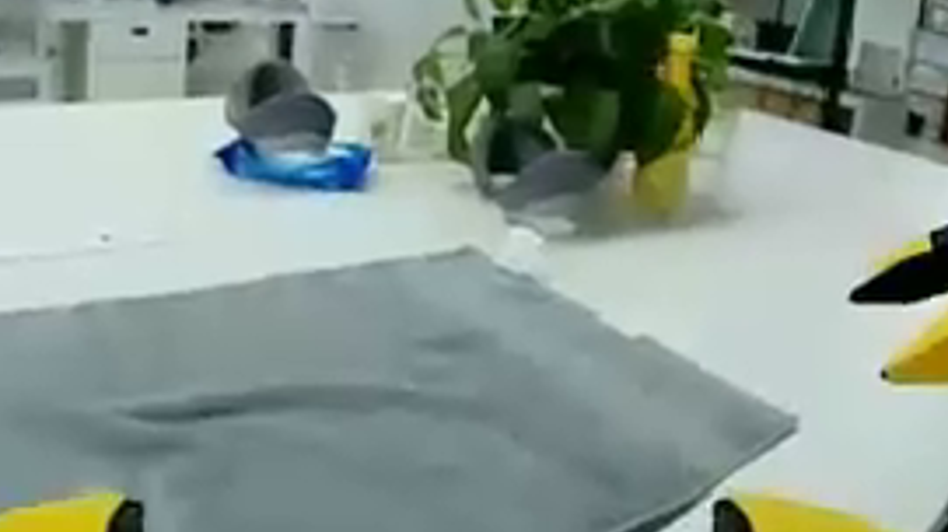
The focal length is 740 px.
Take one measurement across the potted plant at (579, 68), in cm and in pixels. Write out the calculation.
Real size ≈ 37.9 cm
Edge pixels: (418, 68), (725, 68)
Size in the image = 725 - 418 = 307 px
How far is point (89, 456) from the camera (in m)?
0.315
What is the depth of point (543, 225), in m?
0.759
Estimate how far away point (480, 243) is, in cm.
69.8
